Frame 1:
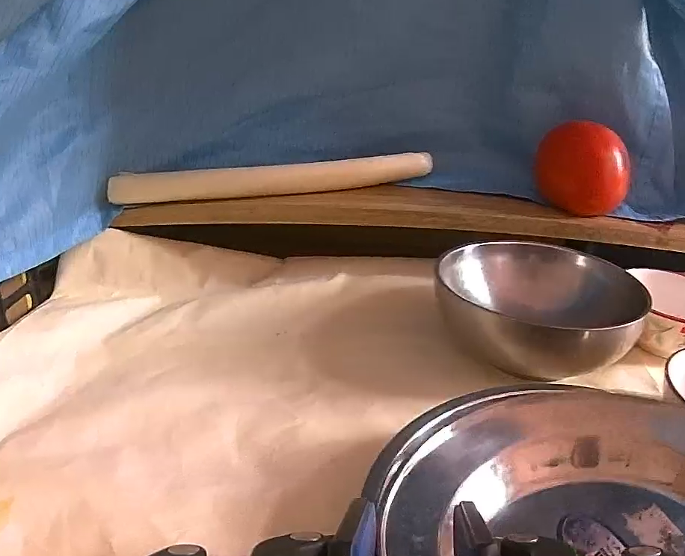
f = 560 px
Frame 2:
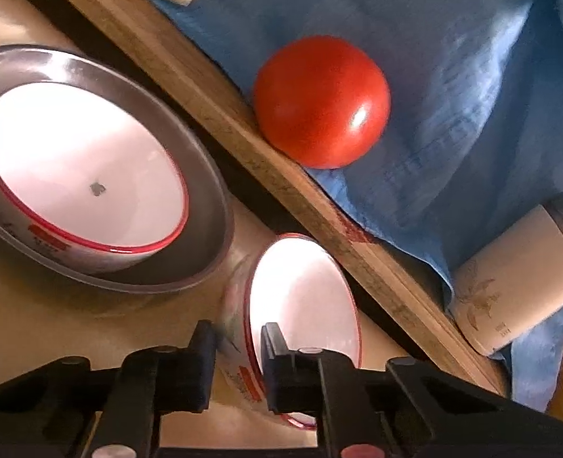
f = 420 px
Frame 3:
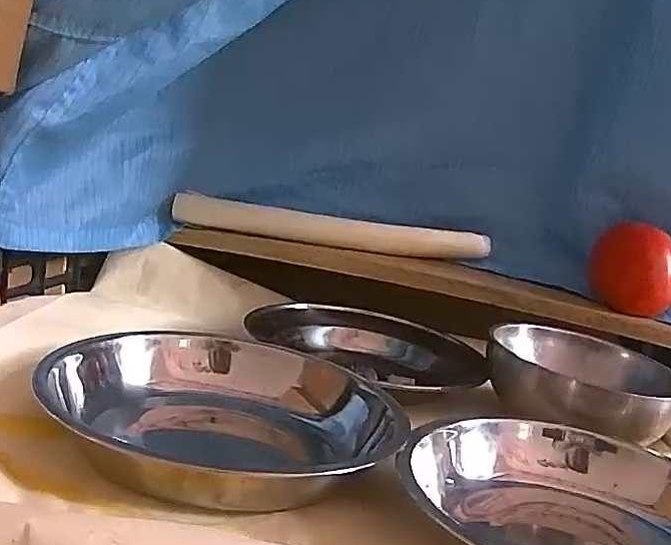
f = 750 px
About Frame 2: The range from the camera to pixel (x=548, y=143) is 9.4 inches.
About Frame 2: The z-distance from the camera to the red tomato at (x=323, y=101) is 7.5 inches.
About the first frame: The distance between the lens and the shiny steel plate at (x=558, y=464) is 7.4 inches.
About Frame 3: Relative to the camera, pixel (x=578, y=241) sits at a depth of 21.7 inches.
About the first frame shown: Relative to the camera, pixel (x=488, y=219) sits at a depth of 14.0 inches.
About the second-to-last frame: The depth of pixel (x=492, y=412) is 2.8 inches.
